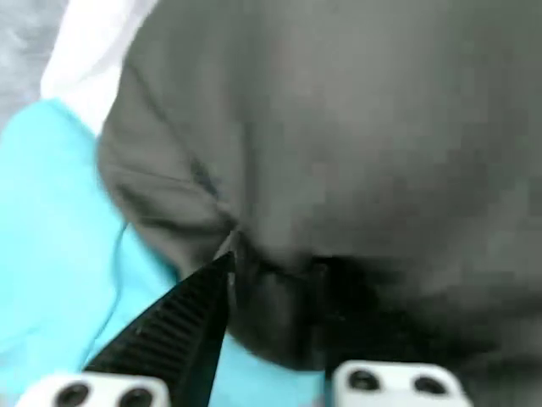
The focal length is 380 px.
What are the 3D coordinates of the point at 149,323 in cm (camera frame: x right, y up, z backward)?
(-2.7, -3.0, -9.4)

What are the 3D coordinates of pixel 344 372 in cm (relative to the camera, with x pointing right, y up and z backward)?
(1.6, -3.3, -7.5)

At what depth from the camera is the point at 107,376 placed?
0.246ft

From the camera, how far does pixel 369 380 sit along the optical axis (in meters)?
0.076

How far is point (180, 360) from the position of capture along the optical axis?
0.084m

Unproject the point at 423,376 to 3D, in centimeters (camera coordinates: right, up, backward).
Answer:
(3.1, -3.4, -7.5)

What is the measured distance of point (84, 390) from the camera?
72 millimetres

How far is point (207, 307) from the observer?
0.101 metres

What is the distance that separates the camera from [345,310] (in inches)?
3.83

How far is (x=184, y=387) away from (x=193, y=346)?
1.1cm

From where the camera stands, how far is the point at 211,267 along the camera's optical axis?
119 mm

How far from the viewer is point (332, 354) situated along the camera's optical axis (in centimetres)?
8.3

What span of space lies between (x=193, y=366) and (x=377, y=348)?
0.041 metres

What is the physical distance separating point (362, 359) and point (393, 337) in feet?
0.041

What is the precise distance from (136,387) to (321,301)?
4.9cm

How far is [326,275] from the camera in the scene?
0.112 metres
